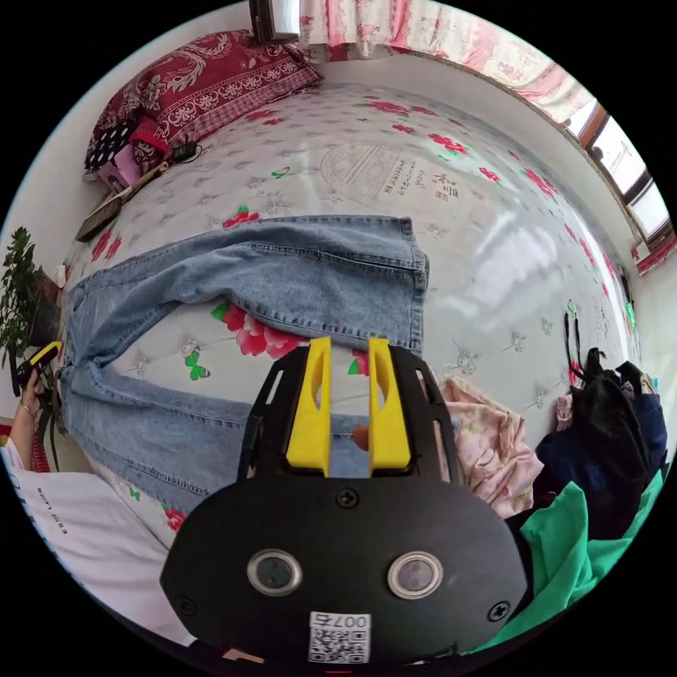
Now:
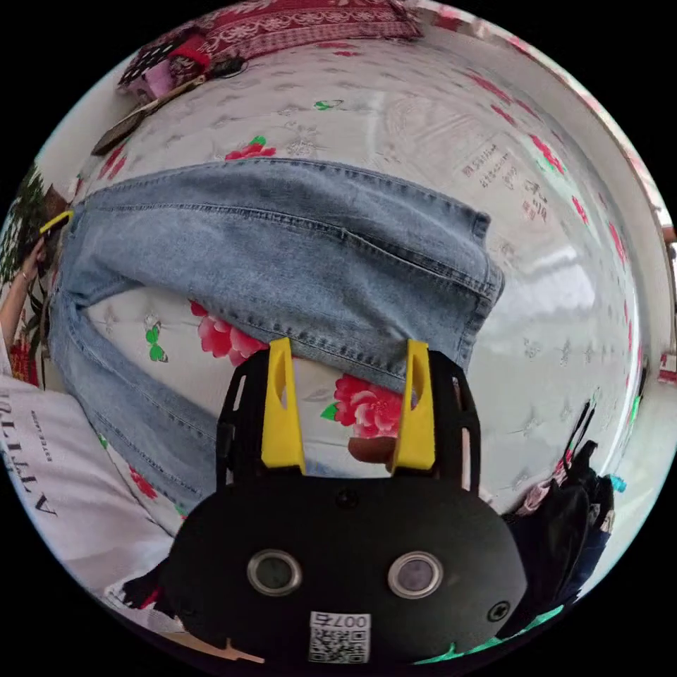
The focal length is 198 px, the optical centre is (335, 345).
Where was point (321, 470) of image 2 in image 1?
[356, 417]
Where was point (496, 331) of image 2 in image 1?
[438, 281]
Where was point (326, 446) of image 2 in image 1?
[353, 393]
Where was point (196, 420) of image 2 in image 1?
[243, 414]
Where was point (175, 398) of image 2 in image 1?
[221, 403]
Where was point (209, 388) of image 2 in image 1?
[252, 381]
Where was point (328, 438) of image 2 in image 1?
[352, 386]
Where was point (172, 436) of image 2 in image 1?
[220, 442]
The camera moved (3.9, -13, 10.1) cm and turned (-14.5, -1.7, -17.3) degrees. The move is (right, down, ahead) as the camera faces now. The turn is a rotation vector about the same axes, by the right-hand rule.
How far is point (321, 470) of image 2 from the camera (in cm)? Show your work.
In image 1: (356, 417)
Lens distortion: too large to triangulate
Depth ~ 24.7 cm
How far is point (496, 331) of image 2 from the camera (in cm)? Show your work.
In image 1: (438, 281)
Lens distortion: too large to triangulate
Depth ~ 23.1 cm
